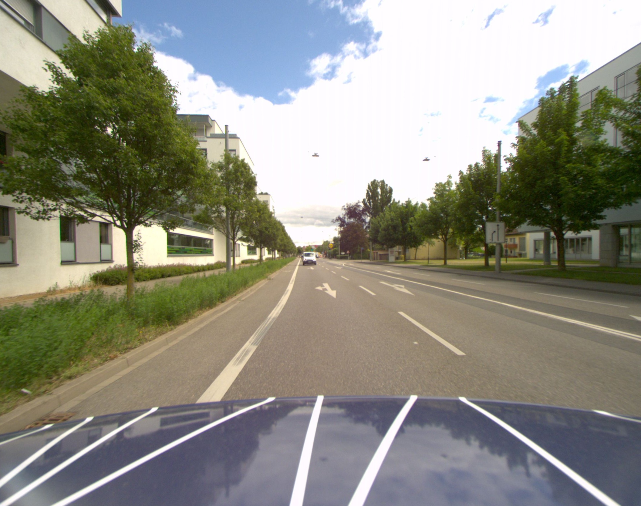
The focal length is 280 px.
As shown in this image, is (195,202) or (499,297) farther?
(499,297)

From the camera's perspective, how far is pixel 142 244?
19372mm

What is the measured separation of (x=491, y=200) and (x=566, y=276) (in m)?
9.49

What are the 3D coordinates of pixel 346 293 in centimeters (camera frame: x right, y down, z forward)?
(111, 171, 1158)

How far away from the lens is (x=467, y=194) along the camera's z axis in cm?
2488

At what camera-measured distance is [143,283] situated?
662 inches

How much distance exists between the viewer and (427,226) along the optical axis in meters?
32.2

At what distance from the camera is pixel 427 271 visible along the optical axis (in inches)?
1080

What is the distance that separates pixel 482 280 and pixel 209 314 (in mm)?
16826

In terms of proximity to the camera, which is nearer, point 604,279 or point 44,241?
point 44,241

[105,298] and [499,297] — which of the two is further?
[499,297]

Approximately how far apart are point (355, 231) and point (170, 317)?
7559cm

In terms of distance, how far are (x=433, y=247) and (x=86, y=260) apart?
58.6m

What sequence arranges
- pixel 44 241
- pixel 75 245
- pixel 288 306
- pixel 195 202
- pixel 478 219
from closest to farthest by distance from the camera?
pixel 195 202 < pixel 288 306 < pixel 44 241 < pixel 75 245 < pixel 478 219

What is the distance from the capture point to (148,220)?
24.1 feet

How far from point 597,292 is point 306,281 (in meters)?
13.6

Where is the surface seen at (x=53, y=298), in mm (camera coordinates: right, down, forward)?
(-10532, 1814, 10903)

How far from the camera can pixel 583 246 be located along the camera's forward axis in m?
38.4

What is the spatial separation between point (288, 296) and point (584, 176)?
18.0m

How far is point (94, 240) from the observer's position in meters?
15.0

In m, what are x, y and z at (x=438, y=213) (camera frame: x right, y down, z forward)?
(13.38, -4.45, 31.30)

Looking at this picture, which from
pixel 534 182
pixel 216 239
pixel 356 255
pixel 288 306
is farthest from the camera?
pixel 356 255

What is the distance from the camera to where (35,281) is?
11635mm
